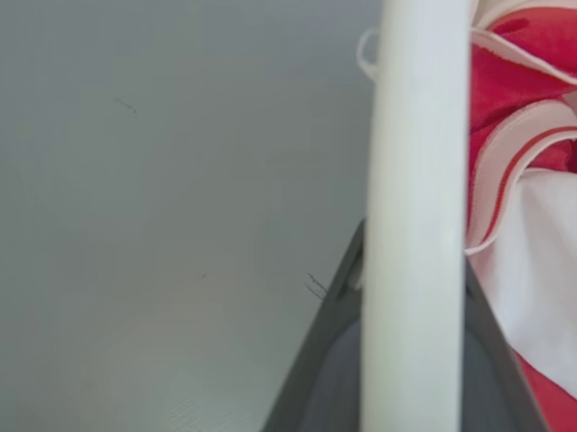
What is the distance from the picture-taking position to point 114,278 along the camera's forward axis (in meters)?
0.222

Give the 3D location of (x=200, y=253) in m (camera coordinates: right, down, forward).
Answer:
(-0.038, 0.016, 0.224)

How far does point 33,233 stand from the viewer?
22.4 centimetres

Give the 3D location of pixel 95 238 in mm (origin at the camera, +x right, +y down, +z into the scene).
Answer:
(-81, 10, 223)

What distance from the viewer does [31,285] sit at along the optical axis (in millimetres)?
224

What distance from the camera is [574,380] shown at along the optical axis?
0.457 feet

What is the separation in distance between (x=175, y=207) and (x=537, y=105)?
0.158 metres

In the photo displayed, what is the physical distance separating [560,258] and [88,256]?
7.44 inches

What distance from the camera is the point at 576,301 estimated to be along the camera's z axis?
133mm

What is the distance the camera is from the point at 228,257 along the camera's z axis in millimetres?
225

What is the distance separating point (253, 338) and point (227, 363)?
0.015 meters

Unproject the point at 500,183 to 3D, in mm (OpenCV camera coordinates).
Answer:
(60, -9, 127)

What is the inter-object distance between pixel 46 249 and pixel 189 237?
58mm

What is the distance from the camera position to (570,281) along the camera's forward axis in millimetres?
133

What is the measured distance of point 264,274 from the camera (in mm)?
225

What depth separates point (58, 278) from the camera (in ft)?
0.732
